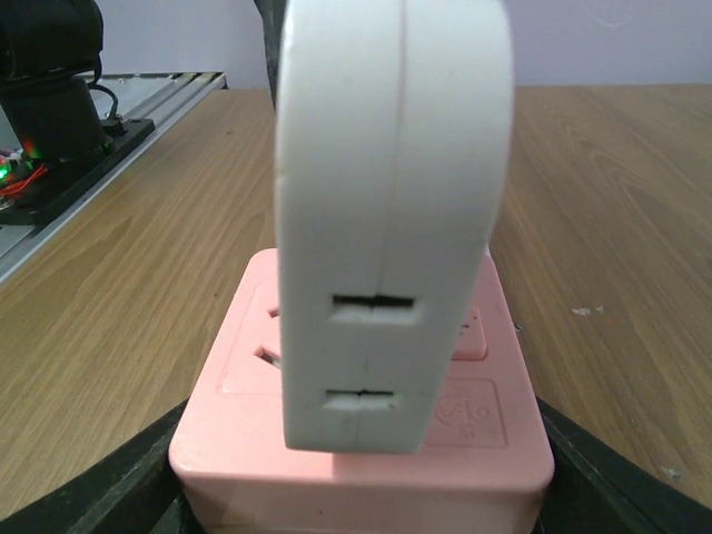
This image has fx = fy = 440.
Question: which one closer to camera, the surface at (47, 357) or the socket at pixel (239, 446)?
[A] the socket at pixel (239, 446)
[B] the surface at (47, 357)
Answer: A

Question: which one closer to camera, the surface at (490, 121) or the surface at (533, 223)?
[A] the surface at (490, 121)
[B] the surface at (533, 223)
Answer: A

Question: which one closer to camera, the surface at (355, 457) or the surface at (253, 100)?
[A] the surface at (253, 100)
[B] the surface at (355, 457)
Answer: B

